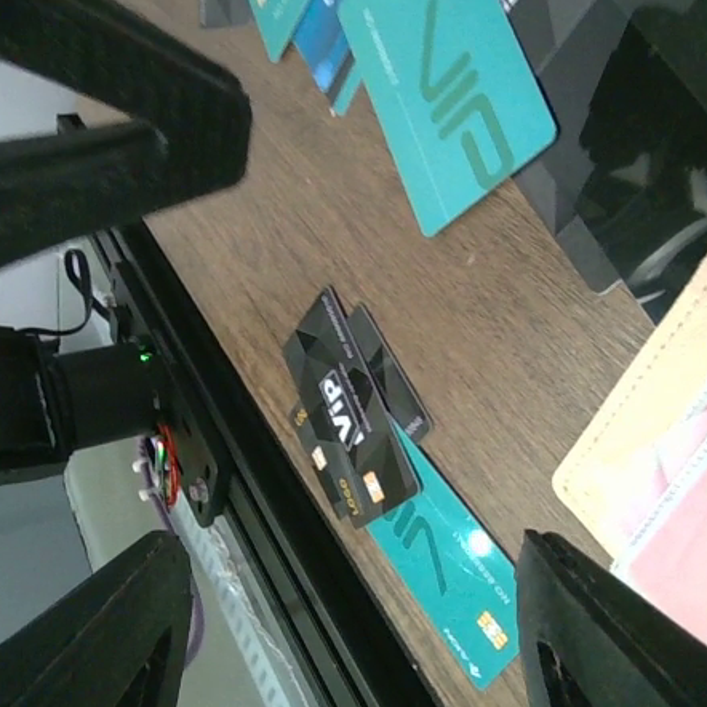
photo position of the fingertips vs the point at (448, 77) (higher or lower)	lower
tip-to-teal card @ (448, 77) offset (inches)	1 to the right, 3 up and 5 forward
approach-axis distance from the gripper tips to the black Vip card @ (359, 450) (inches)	5
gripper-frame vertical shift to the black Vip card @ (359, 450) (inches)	3 down
